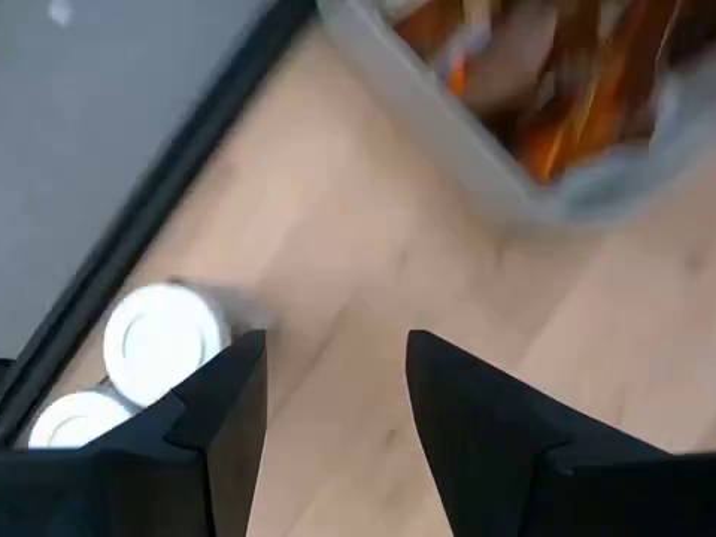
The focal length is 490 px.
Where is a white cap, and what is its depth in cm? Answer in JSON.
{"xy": [166, 327], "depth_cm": 17.2}
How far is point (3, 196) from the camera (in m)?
1.196
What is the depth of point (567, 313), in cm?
25.5
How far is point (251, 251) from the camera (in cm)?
27.8
